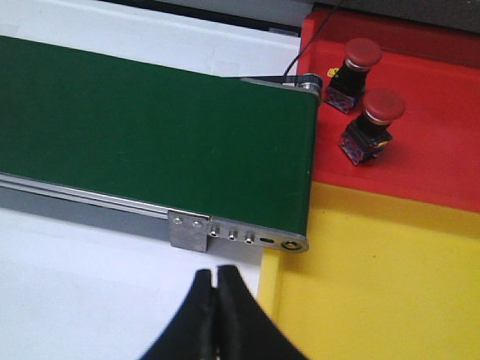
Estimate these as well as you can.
**You're trying to reach the yellow tray @ column 364, row 298. Move left or right?**
right

**Distance from the jaw tips to the red tray @ column 439, row 149 along the approach axis?**
34.1 cm

**Horizontally speaking, is the red tray @ column 439, row 149 right of the tool tip?**
yes

